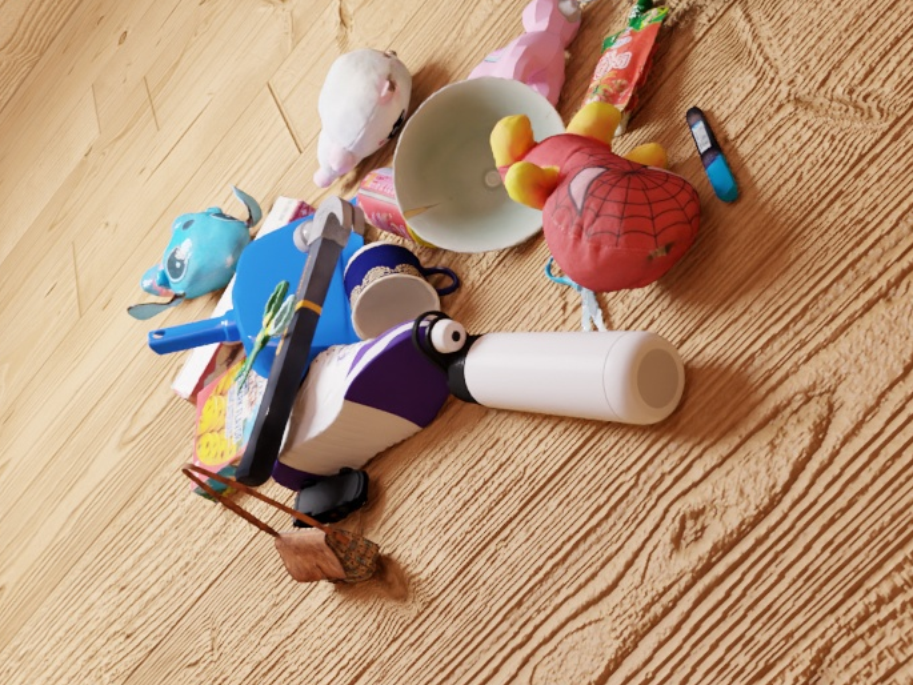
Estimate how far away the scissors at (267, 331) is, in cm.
120.6
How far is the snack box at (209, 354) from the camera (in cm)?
146.8
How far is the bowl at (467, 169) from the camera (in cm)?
118.0
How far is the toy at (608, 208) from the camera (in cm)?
100.5
